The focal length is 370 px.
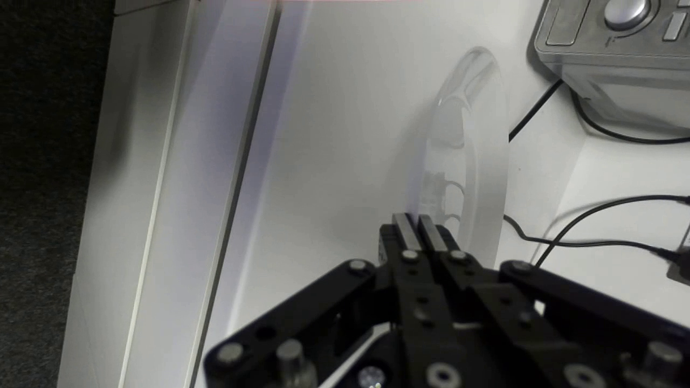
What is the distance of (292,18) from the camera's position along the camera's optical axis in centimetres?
24.6

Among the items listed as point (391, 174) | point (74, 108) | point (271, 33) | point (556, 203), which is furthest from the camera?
point (74, 108)

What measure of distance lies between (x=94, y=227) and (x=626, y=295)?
0.971 m

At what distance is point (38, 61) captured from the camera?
845 millimetres

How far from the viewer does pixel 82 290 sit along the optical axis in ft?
2.618

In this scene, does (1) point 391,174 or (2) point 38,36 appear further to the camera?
(2) point 38,36

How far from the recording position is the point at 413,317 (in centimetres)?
8.7

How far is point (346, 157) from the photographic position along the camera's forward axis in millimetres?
293

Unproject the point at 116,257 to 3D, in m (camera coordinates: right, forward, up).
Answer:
(-0.355, 0.588, -0.102)

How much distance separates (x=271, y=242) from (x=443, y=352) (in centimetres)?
21.2

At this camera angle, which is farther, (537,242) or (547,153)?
(537,242)

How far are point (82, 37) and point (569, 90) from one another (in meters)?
1.031

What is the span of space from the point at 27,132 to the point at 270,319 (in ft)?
3.542

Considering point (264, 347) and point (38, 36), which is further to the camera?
point (38, 36)

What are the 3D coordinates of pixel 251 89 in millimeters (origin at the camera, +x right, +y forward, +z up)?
(-70, 291, 83)

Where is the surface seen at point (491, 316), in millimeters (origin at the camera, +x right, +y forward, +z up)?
(37, 91, -30)

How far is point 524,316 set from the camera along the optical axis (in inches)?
3.50

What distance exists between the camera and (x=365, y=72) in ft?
0.913

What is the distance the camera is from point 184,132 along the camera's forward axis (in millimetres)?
411

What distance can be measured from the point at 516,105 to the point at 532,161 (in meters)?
0.114

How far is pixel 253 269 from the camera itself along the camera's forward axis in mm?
272

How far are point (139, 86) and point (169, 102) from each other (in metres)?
0.169

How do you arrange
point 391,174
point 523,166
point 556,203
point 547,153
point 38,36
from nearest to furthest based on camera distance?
point 391,174, point 523,166, point 547,153, point 556,203, point 38,36
